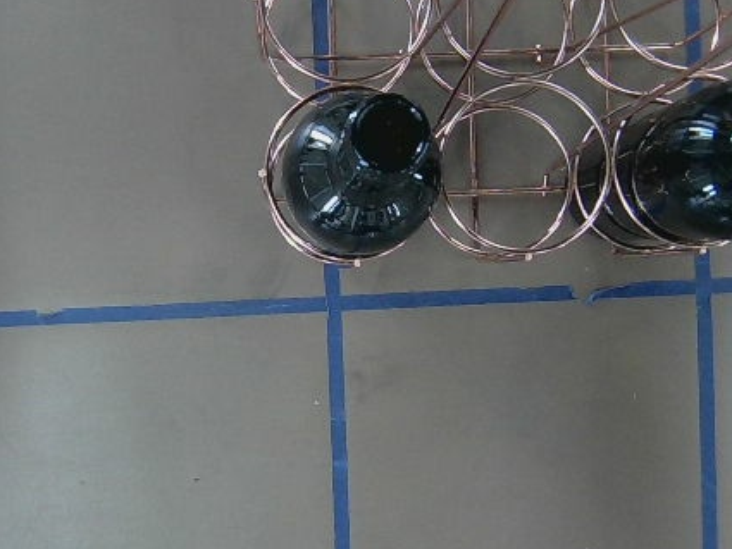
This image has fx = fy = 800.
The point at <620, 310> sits 21 inches from the camera.
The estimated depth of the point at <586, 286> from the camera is 21 inches.
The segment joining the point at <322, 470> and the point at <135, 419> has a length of 5 inches.
